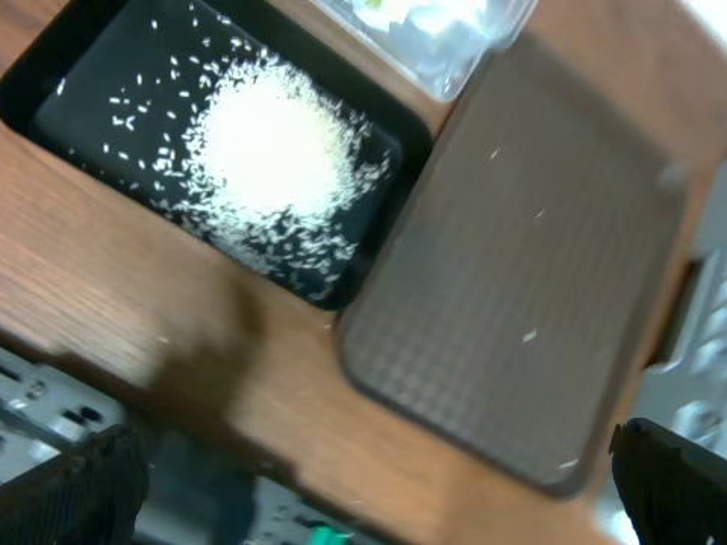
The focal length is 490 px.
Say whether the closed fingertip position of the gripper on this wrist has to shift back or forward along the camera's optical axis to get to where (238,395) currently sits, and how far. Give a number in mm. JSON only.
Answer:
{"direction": "forward", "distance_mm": 280}

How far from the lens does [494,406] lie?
0.451 metres

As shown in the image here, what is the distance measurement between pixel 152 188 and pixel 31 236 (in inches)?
3.36

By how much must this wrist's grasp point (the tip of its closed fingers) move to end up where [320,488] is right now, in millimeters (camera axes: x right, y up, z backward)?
(-36, -137, -294)

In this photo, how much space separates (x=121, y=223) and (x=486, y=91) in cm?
35.5

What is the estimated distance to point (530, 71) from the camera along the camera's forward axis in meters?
0.510

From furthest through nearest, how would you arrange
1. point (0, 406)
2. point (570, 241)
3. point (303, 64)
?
point (570, 241) → point (303, 64) → point (0, 406)

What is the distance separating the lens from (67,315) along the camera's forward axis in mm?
343

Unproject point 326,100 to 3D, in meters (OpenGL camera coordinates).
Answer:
(-0.032, 0.148, -0.426)

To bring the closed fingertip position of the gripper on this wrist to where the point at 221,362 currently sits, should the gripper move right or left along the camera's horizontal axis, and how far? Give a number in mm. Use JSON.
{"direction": "left", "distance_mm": 109}

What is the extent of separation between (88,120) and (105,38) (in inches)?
2.56

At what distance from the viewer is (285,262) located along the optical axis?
399mm

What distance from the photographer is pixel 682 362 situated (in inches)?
19.71

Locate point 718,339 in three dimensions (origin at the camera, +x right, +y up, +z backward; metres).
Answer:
(0.359, -0.068, -0.484)

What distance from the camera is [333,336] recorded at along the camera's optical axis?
15.99 inches

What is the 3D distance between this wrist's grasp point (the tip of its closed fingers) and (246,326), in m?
0.302

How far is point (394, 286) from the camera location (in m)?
0.429

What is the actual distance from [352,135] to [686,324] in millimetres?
413

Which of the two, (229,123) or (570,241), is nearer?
(229,123)

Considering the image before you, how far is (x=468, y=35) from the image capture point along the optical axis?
483mm

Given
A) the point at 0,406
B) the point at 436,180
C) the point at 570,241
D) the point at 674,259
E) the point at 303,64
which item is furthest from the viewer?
the point at 674,259

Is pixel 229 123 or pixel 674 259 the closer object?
pixel 229 123

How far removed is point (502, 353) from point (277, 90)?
308mm

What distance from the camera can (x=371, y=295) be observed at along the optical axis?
42.1 centimetres

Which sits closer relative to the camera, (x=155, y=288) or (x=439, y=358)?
(x=155, y=288)

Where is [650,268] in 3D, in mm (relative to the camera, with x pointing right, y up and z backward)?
(322, 4, -541)

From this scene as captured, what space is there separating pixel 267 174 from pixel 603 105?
0.390 m
